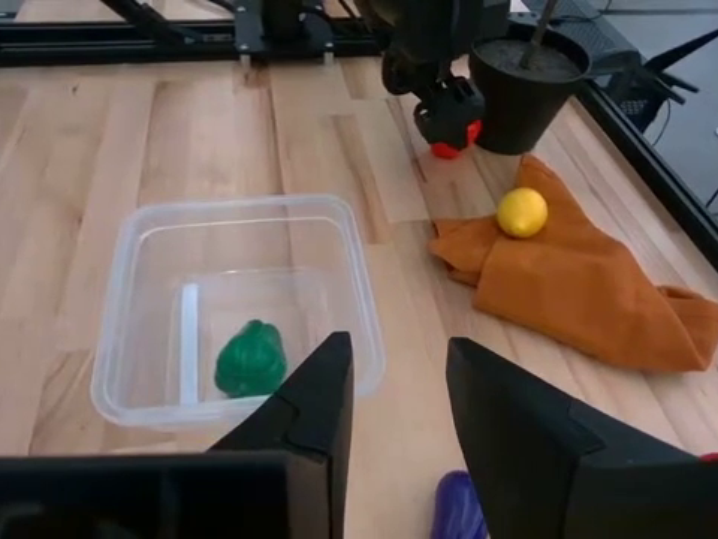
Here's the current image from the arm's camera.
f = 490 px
[request] How far away from the viewer does the spot at pixel (549, 51) sit in cm?
[reply] 52.3 cm
[request] What's the z-distance of the spot at pixel (196, 375) from the camera in cm?
[reply] 34.8 cm
[request] Depth comparison between the spot at pixel (244, 225) and the spot at pixel (78, 95): which is farther?
[reply] the spot at pixel (78, 95)
